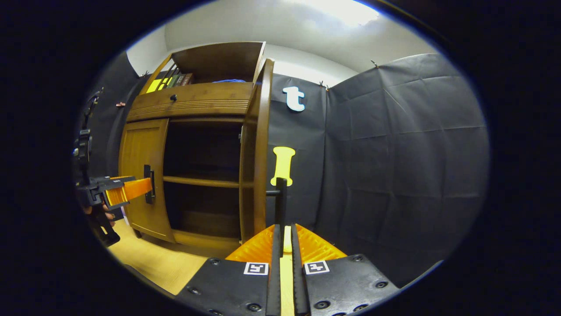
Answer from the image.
Q: I wonder if the spot at 207,88 is further away from the camera than the spot at 289,169.
A: No
Q: depth check: the spot at 337,128 vs the spot at 341,238, which is farther
Use a full sentence.
A: Seen from the camera, of the spot at 337,128 and the spot at 341,238 the further one is the spot at 337,128.
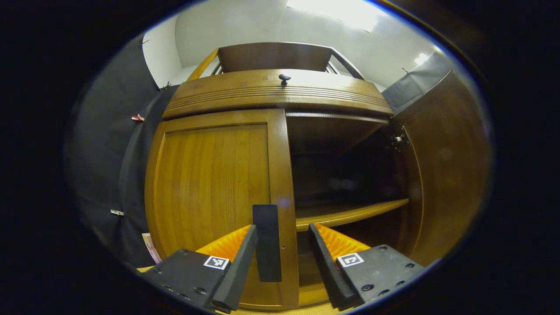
Q: I wonder if the spot at 295,172 is further away from the camera than the spot at 246,256.
A: Yes
Q: depth check: the spot at 380,171 vs the spot at 207,230, which is farther
Use a full sentence.
A: Seen from the camera, of the spot at 380,171 and the spot at 207,230 the further one is the spot at 380,171.
